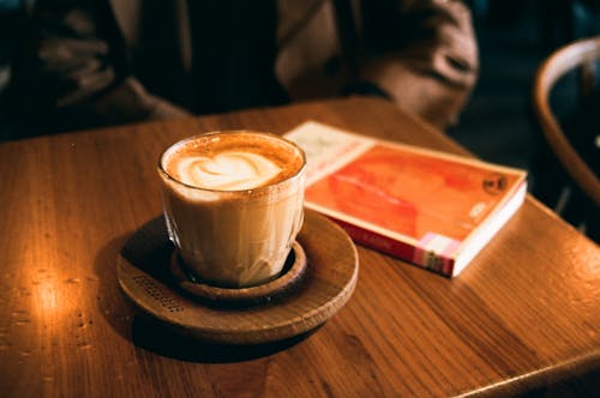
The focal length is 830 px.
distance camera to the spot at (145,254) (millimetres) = 497
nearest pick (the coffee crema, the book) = coffee crema
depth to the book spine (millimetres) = 536
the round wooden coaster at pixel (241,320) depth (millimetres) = 445
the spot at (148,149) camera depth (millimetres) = 681
